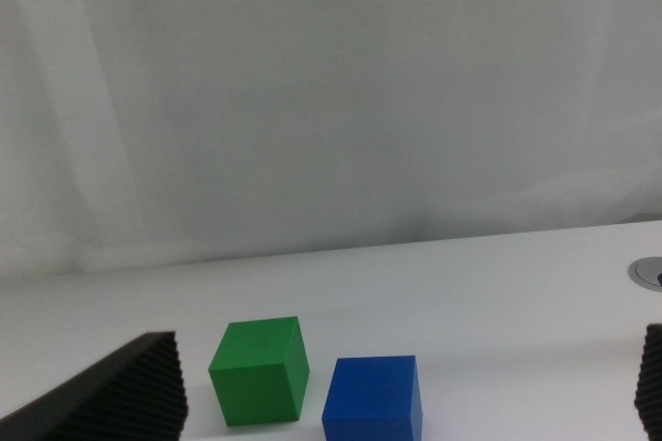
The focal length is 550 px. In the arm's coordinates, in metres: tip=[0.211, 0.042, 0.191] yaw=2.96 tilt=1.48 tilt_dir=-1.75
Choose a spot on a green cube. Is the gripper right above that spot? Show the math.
Green cube: at (260, 369)
Spot straight below the gripper: below the picture
Error right in the picture ≈ -0.101 m
Error up in the picture ≈ 0.186 m
Picture right, in the arm's axes = (cos(yaw), sin(yaw)) = (cos(2.96), sin(2.96)) = (-0.984, 0.181)
Picture up, in the arm's axes = (-sin(yaw), cos(yaw)) = (-0.181, -0.984)
Move = error right · picture right + error up · picture up = -0.101 · (-0.984, 0.181) + 0.186 · (-0.181, -0.984) = (0.066, -0.201) m
New position = tip + move = (0.211, 0.042) + (0.066, -0.201) = (0.277, -0.159) m
Distance to move = √(0.066² + (-0.201)²) = 0.212 m
Lined up (within 0.02 m)? 0.212 ≥ 0.02, so no
